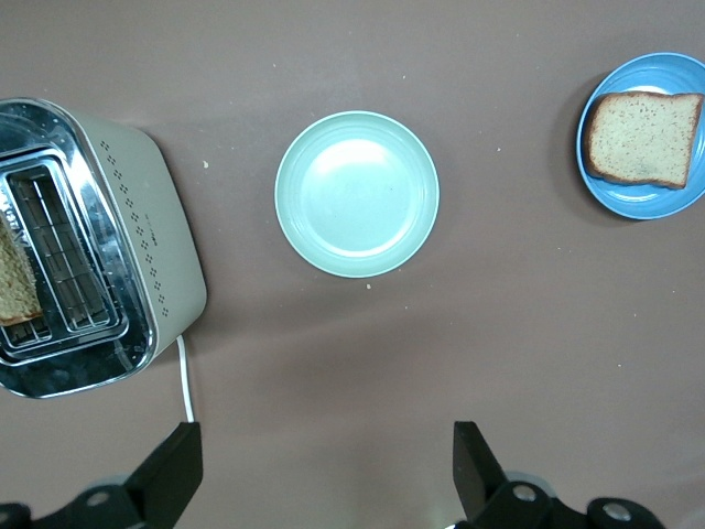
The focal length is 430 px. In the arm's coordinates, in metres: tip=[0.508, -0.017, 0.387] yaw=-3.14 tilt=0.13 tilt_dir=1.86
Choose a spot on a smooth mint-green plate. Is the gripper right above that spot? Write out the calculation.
Smooth mint-green plate: pixel (358, 193)
Going straight down, the gripper lands at: (336, 254)
Gap right in the image ≈ 0.030 m
Gap up in the image ≈ 0.076 m
Image right, in the arm's axes = (cos(yaw), sin(yaw)) = (cos(-3.14), sin(-3.14)) = (-1.000, -0.002)
Image up, in the arm's axes = (-sin(yaw), cos(yaw)) = (0.002, -1.000)
Move = gap right × image right + gap up × image up = 0.030 × (-1.000, -0.002) + 0.076 × (0.002, -1.000) = (-0.030, -0.076) m
Goal = tip + move = (0.508, -0.017) + (-0.030, -0.076) = (0.478, -0.093) m
Distance to move = √((-0.030)² + (-0.076)²) = 0.082 m
Lined up (within 0.02 m)? 0.082 ≥ 0.02, so no
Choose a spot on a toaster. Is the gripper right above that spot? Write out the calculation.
Toaster: pixel (95, 248)
Going straight down, the gripper lands at: (336, 254)
Gap right in the image ≈ -0.199 m
Gap up in the image ≈ 0.042 m
Image right, in the arm's axes = (cos(yaw), sin(yaw)) = (cos(-3.14), sin(-3.14)) = (-1.000, -0.002)
Image up, in the arm's axes = (-sin(yaw), cos(yaw)) = (0.002, -1.000)
Move = gap right × image right + gap up × image up = -0.199 × (-1.000, -0.002) + 0.042 × (0.002, -1.000) = (0.199, -0.042) m
Goal = tip + move = (0.508, -0.017) + (0.199, -0.042) = (0.707, -0.059) m
Distance to move = √(0.199² + (-0.042)²) = 0.203 m
Lined up (within 0.02 m)? 0.203 ≥ 0.02, so no
